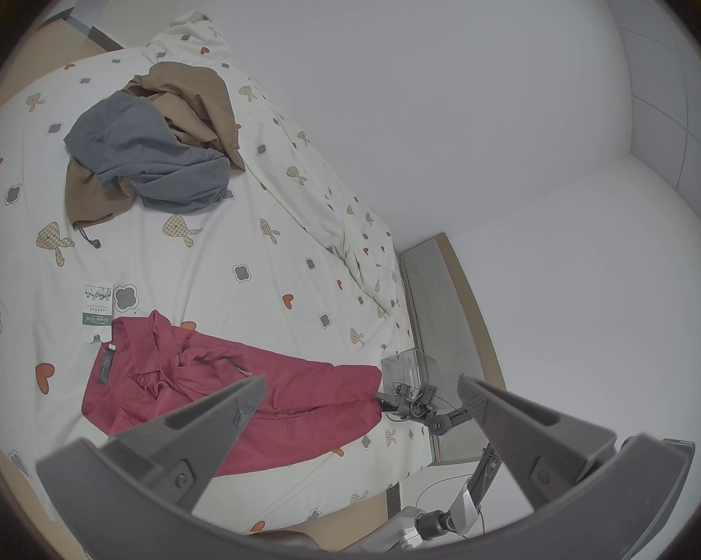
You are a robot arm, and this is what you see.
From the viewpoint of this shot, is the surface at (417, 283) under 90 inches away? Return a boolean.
true

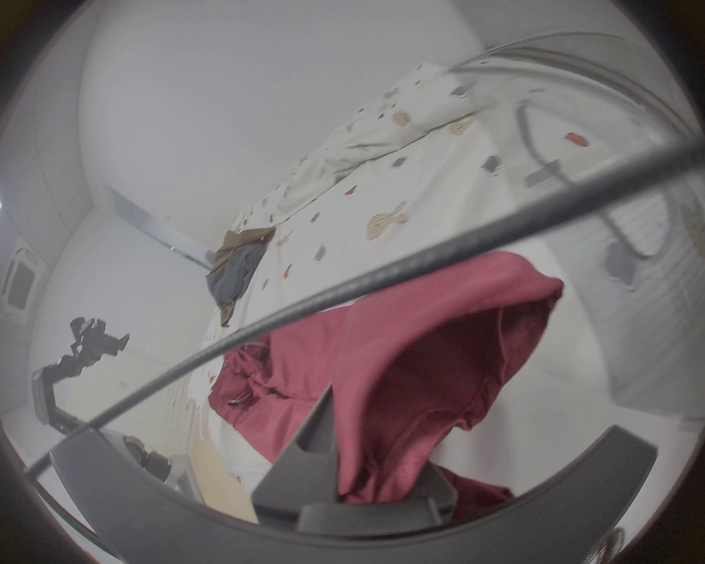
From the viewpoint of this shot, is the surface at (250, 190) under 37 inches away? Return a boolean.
false

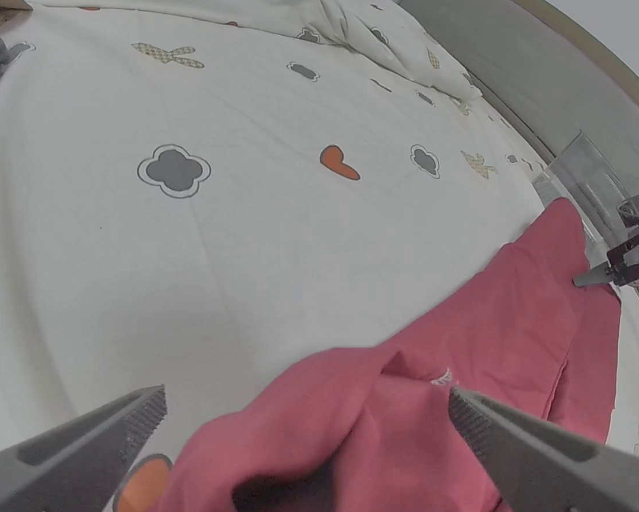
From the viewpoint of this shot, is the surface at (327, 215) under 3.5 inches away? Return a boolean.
false

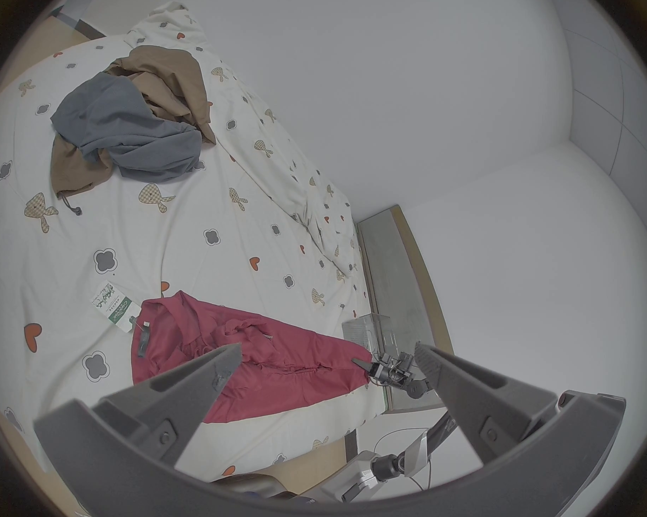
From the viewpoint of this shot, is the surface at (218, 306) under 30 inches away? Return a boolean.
true

